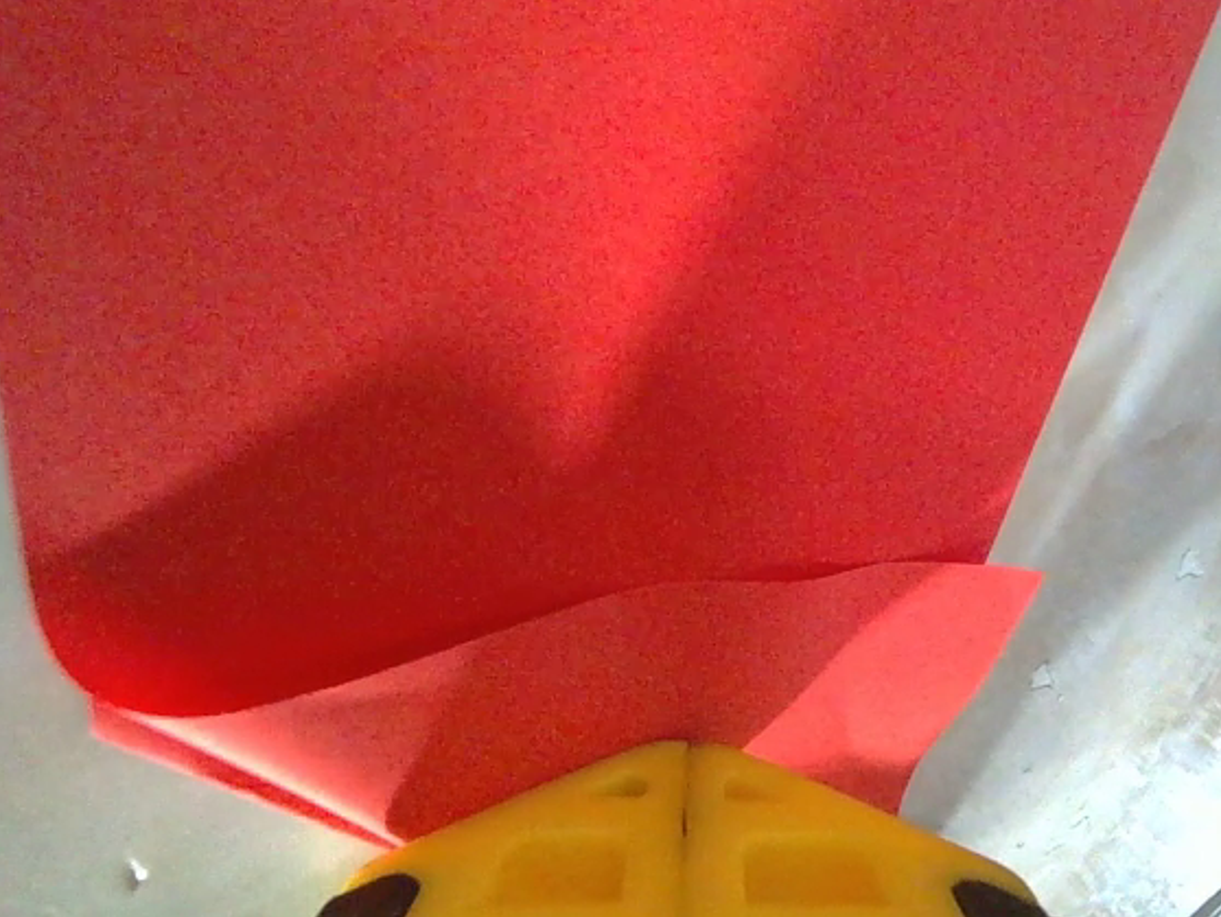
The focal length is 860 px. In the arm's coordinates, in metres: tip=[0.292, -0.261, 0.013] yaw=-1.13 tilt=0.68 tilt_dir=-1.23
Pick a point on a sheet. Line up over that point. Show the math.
Sheet: pixel (561, 270)
Where the gripper would land: (677, 780)
Offset right in the picture ≈ -0.011 m
Offset up in the picture ≈ 0.059 m
Picture right, in the arm's axes = (cos(yaw), sin(yaw)) = (cos(-1.13), sin(-1.13)) = (0.427, -0.904)
Picture up, in the arm's axes = (-sin(yaw), cos(yaw)) = (0.904, 0.427)
Move = offset right × picture right + offset up × picture up = -0.011 × (0.427, -0.904) + 0.059 × (0.904, 0.427) = (0.049, 0.035) m
Target = tip + move = (0.292, -0.261) + (0.049, 0.035) = (0.341, -0.226) m
Distance to move = √(0.049² + 0.035²) = 0.060 m
Lined up to begin with (within 0.02 m)? 0.060 ≥ 0.02, so no
